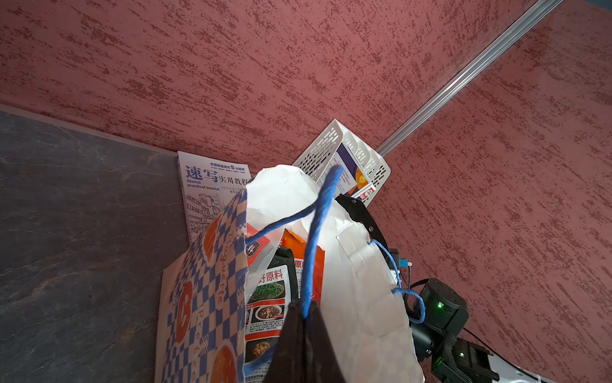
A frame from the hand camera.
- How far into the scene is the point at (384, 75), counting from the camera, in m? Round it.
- 0.62m
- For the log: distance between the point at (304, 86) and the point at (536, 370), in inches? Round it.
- 35in
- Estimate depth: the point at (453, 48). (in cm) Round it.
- 64cm
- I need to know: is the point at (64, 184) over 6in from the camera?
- yes
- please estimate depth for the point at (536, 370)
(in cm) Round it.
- 55cm
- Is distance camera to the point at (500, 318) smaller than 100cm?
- yes
